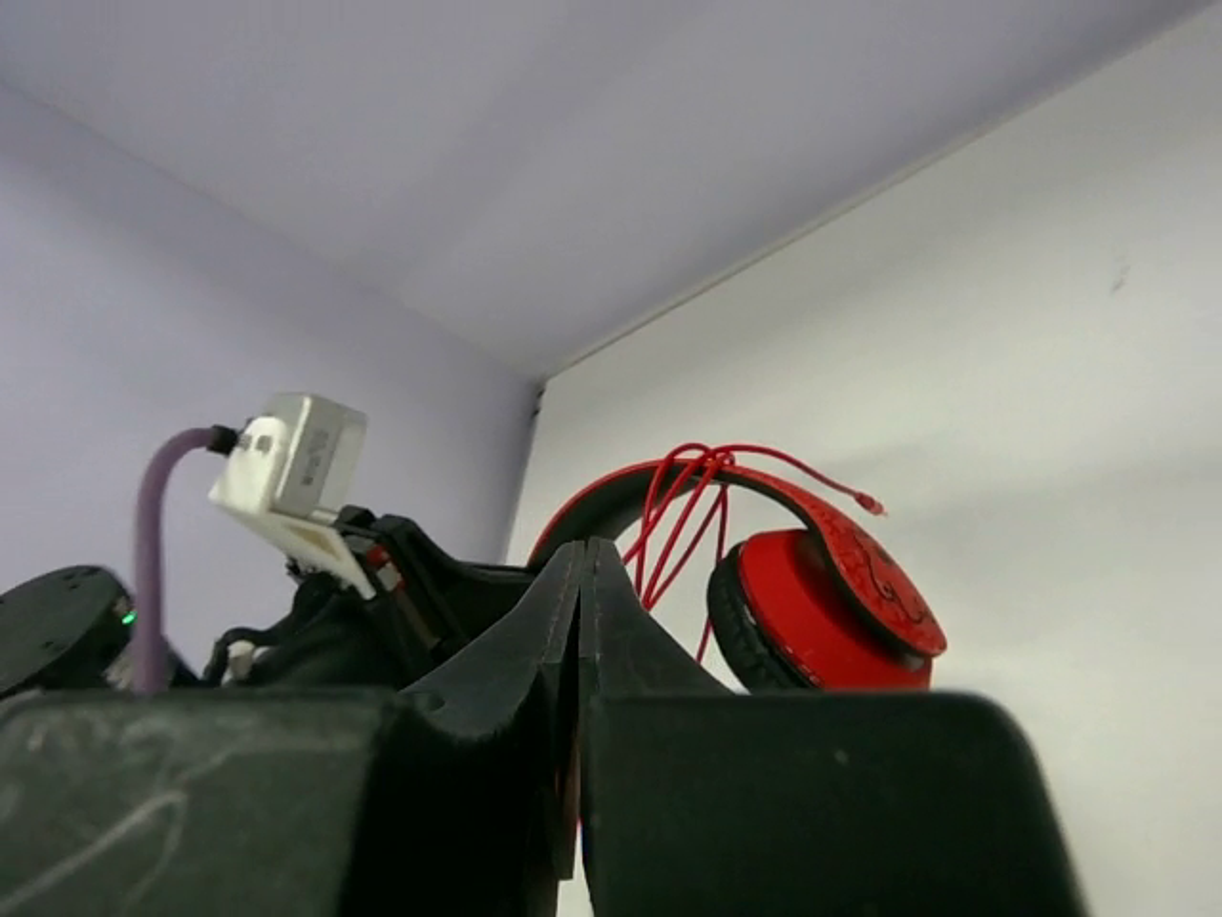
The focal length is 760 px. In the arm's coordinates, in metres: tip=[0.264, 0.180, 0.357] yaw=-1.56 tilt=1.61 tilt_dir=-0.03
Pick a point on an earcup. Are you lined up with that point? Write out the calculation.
Earcup: at (823, 612)
Where the gripper would land if lowered vertically: (1203, 870)
Offset right in the image ≈ -0.022 m
Offset up in the image ≈ 0.047 m
Image right, in the arm's axes = (cos(yaw), sin(yaw)) = (cos(-1.56), sin(-1.56)) = (0.011, -1.000)
Image up, in the arm's axes = (-sin(yaw), cos(yaw)) = (1.000, 0.011)
Move = offset right * image right + offset up * image up = -0.022 * (0.011, -1.000) + 0.047 * (1.000, 0.011) = (0.047, 0.023) m
Target = tip + move = (0.264, 0.180) + (0.047, 0.023) = (0.311, 0.203) m
Distance to move = sqrt(0.047^2 + 0.023^2) = 0.052 m
Lined up (within 0.02 m)? 0.052 >= 0.02, so no
